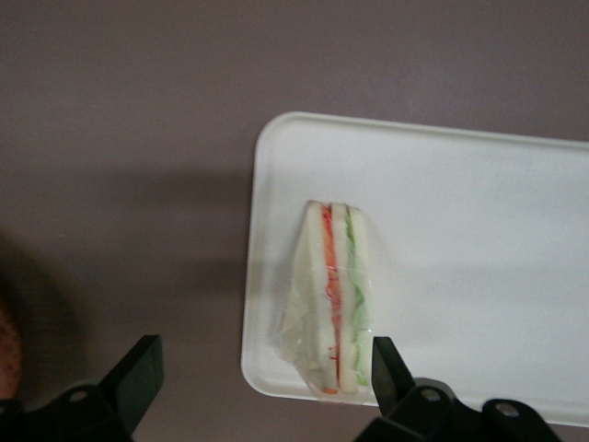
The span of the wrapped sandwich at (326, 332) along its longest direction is fifteen centimetres.
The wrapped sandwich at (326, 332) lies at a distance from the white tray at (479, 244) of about sixteen centimetres.
